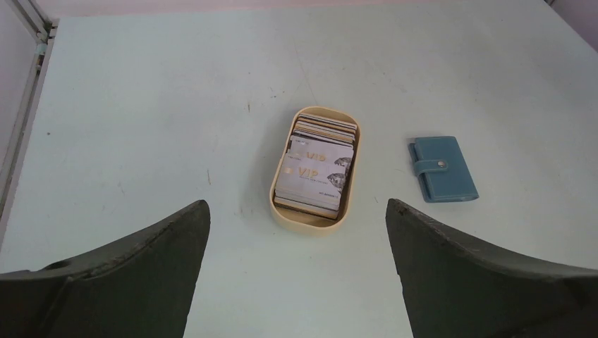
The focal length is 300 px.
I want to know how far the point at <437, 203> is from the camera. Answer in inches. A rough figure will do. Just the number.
17
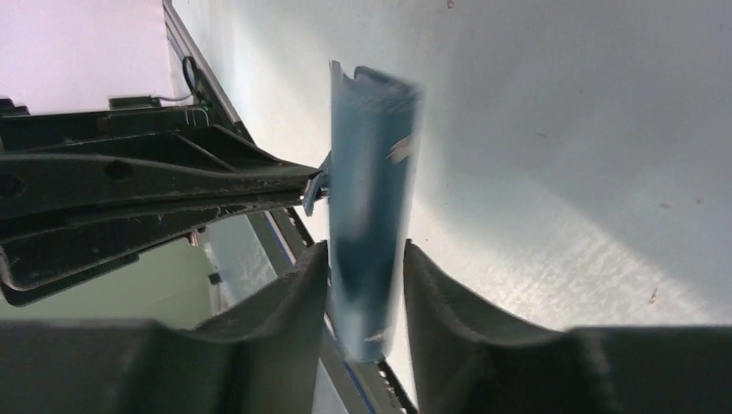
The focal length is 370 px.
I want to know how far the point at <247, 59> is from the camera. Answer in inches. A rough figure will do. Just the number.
16
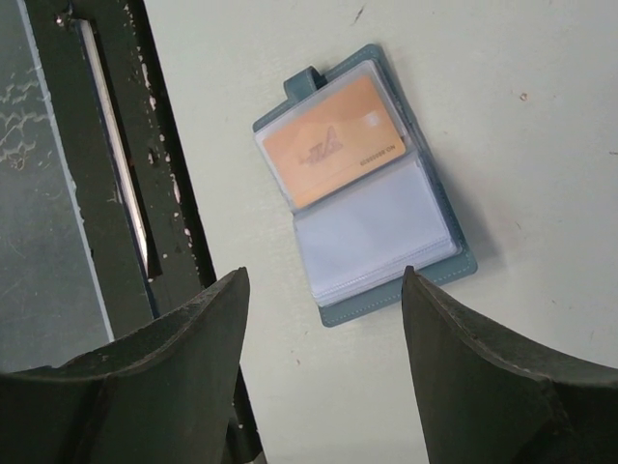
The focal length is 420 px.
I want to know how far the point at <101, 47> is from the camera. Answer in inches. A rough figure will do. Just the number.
14
